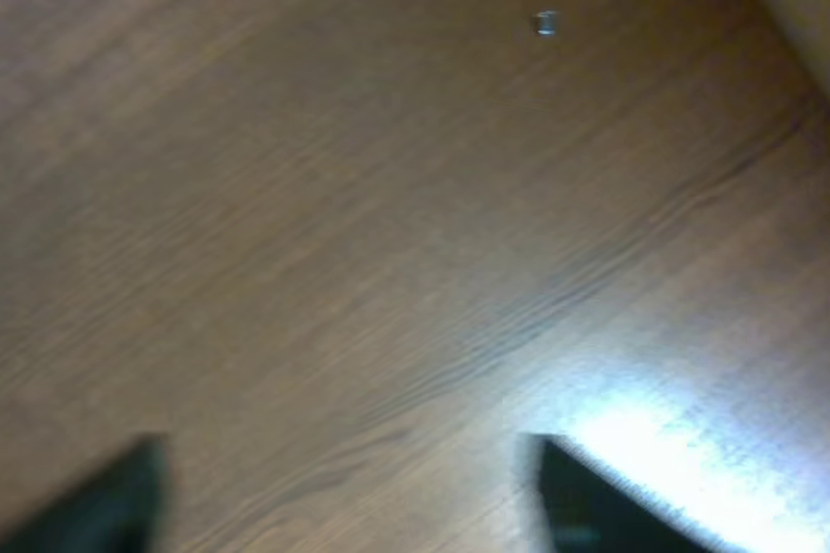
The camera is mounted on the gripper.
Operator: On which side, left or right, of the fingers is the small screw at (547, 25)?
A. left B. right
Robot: B
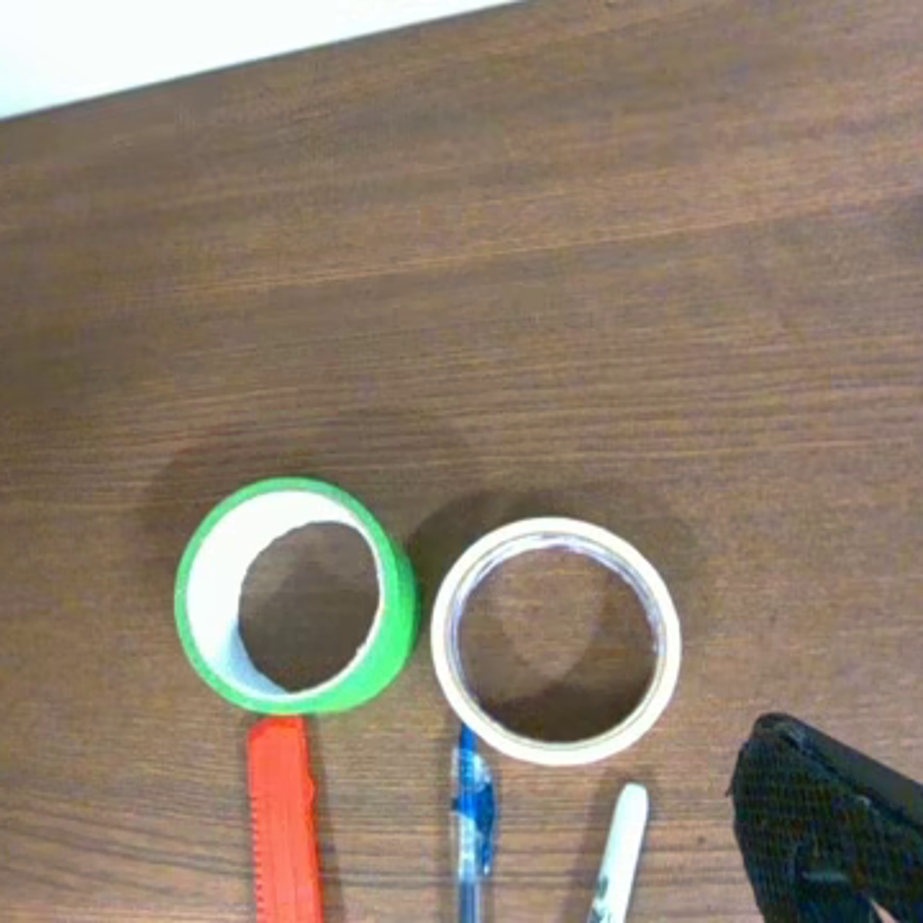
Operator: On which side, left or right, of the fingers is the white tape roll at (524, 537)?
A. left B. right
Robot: B
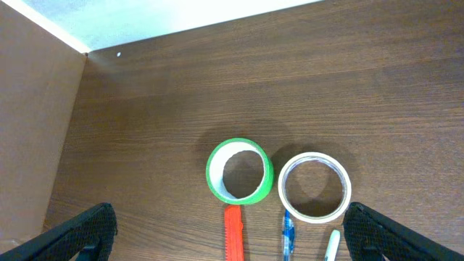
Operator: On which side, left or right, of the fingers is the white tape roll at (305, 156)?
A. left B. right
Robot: B
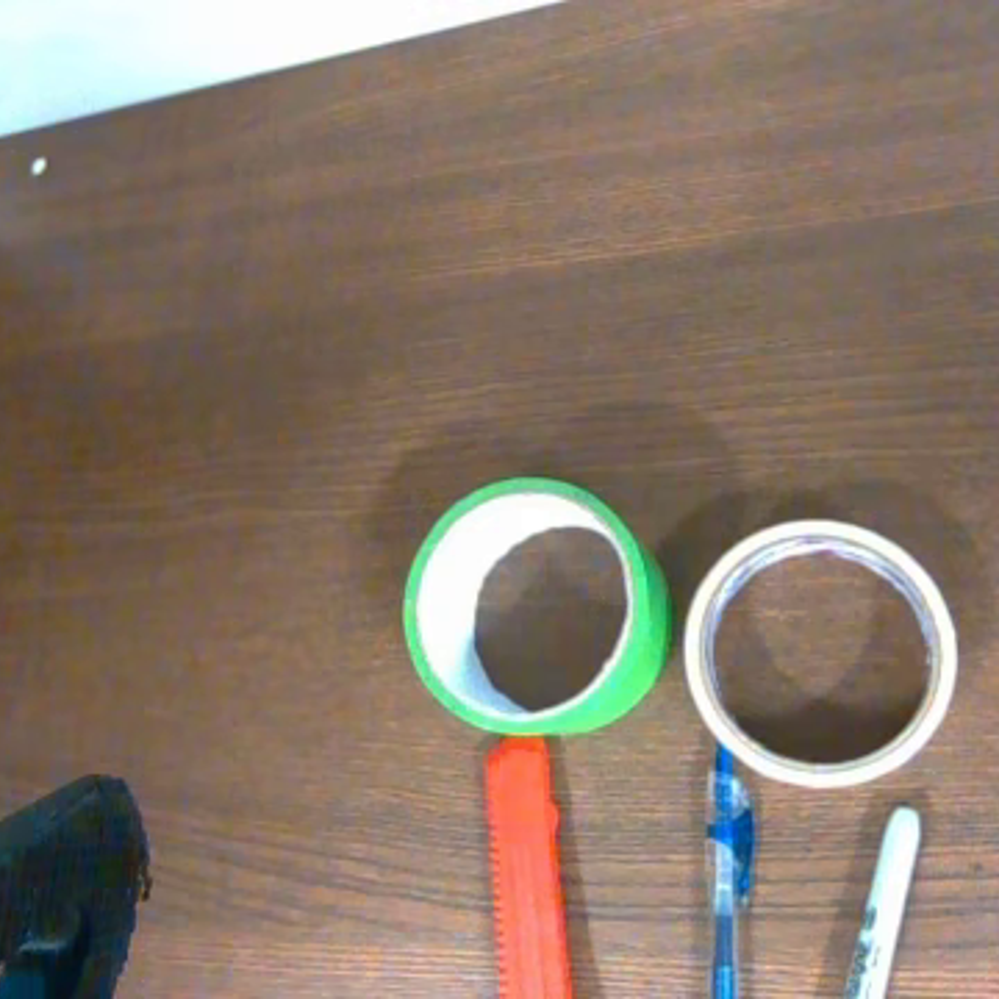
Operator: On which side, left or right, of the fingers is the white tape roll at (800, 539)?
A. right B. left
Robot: A
